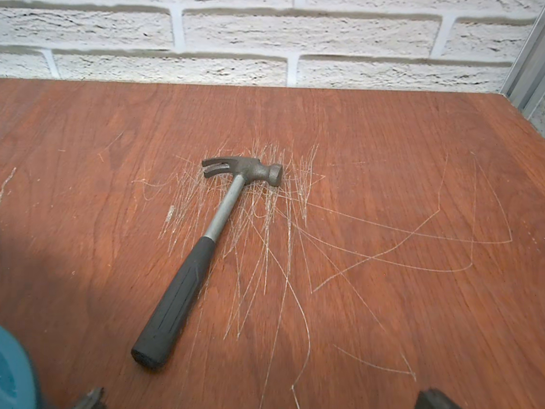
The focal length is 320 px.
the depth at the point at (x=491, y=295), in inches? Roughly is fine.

around 8 in

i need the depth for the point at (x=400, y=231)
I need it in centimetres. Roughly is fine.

around 23 cm

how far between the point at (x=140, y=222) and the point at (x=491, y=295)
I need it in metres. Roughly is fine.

around 0.23 m

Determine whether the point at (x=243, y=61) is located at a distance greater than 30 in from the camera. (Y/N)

N

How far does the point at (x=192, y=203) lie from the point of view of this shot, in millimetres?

around 243 mm

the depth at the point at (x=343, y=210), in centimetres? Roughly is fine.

around 24 cm

